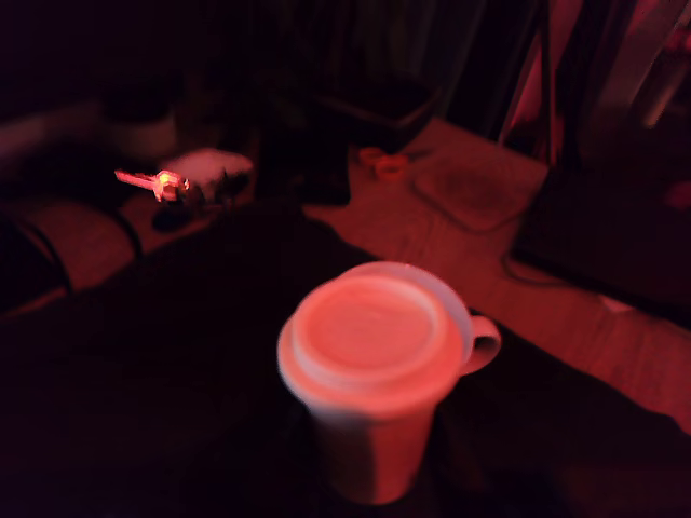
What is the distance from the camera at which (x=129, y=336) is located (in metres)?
0.31

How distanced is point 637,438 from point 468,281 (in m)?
0.16

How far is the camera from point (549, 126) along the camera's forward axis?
1.21 meters

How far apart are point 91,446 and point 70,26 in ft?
0.85

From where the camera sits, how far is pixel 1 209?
0.40 m

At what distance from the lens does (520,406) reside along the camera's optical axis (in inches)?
12.59

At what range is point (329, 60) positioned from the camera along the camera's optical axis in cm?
48.8

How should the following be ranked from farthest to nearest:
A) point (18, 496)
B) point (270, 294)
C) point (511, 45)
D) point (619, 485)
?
point (511, 45), point (270, 294), point (619, 485), point (18, 496)

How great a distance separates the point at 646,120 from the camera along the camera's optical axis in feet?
5.44

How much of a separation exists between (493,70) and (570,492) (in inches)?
33.83

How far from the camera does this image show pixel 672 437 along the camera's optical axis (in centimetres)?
31.7

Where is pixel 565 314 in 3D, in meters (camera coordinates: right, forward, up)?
(0.172, 0.390, -0.041)

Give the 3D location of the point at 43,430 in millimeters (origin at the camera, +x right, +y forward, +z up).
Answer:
(-167, 268, -92)

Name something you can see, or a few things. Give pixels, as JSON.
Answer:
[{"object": "large pale capsule", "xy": [367, 329]}]

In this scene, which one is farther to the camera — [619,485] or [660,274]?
[660,274]

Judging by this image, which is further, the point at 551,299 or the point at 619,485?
the point at 551,299

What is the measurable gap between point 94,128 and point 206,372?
0.958 ft

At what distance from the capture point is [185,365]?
0.31 m
